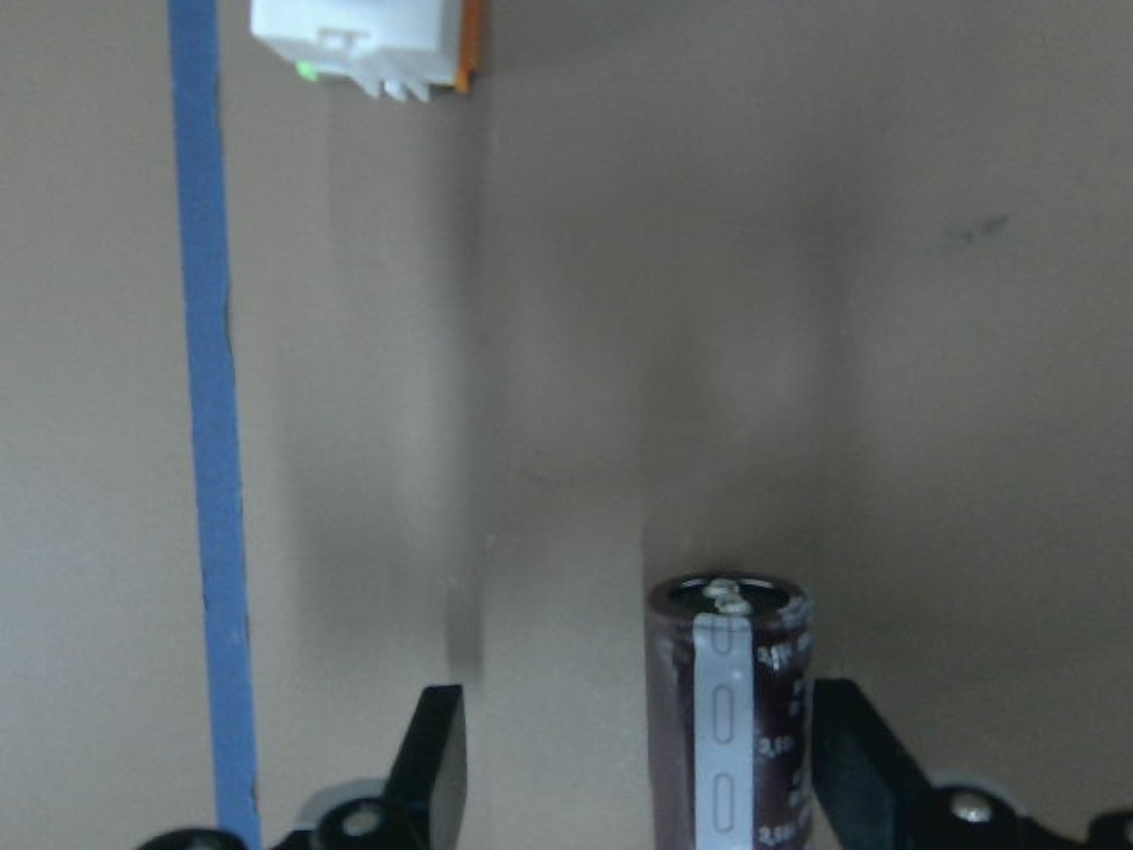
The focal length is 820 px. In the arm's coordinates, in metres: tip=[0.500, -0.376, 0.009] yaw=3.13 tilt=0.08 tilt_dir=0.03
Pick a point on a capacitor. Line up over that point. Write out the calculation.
Capacitor: pixel (726, 633)
Spot straight below the gripper: (634, 699)
Gap right in the image: about 0.016 m
Gap up in the image: about 0.025 m
Image right, in the arm's axes = (cos(yaw), sin(yaw)) = (cos(3.13), sin(3.13)) = (-1.000, 0.012)
Image up, in the arm's axes = (-sin(yaw), cos(yaw)) = (-0.012, -1.000)
Move = gap right * image right + gap up * image up = 0.016 * (-1.000, 0.012) + 0.025 * (-0.012, -1.000) = (-0.016, -0.025) m
New position = tip + move = (0.500, -0.376) + (-0.016, -0.025) = (0.484, -0.401) m
Distance to move = sqrt((-0.016)^2 + (-0.025)^2) = 0.030 m
Already lined up (within 0.02 m)? 0.030 >= 0.02, so no
